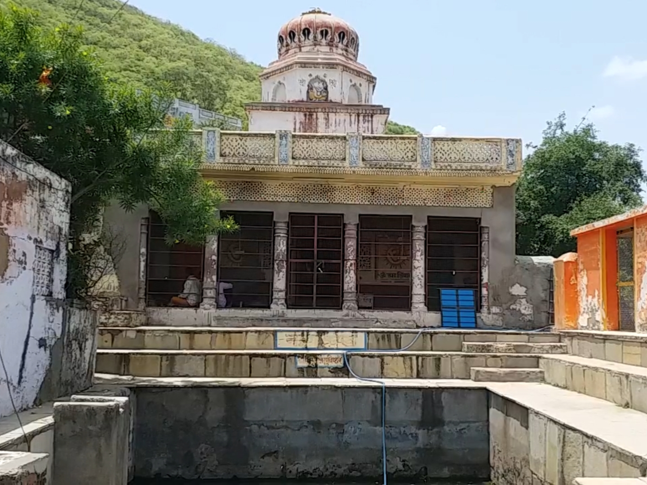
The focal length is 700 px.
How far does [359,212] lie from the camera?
1578 centimetres

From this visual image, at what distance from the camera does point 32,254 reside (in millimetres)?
8076

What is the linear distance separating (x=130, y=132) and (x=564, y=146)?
16321mm

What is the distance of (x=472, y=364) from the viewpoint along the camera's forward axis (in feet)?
38.7

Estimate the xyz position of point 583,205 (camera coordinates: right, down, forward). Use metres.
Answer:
(7.69, -1.10, 20.52)

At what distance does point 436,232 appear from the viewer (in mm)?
17053

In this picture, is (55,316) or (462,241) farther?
(462,241)

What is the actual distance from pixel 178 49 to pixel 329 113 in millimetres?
35931

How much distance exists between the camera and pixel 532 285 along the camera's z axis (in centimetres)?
1551

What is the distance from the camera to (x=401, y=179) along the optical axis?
15405 millimetres

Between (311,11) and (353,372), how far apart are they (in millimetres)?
17908

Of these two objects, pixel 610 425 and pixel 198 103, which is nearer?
pixel 610 425

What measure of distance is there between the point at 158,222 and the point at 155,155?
5769mm

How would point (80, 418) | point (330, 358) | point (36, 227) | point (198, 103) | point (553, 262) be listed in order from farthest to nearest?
1. point (198, 103)
2. point (553, 262)
3. point (330, 358)
4. point (36, 227)
5. point (80, 418)

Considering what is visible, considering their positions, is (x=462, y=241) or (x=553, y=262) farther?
(x=462, y=241)

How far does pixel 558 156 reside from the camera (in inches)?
878

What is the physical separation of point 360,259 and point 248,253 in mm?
3299

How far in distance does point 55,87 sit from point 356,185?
25.9ft

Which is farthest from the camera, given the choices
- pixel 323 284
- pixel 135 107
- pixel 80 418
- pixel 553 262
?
pixel 323 284

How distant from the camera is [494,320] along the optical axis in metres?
15.4

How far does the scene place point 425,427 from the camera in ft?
34.2

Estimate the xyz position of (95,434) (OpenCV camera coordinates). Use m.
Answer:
(-2.19, 1.84, 6.72)

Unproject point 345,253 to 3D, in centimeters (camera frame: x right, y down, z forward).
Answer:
(50, 25, 1569)
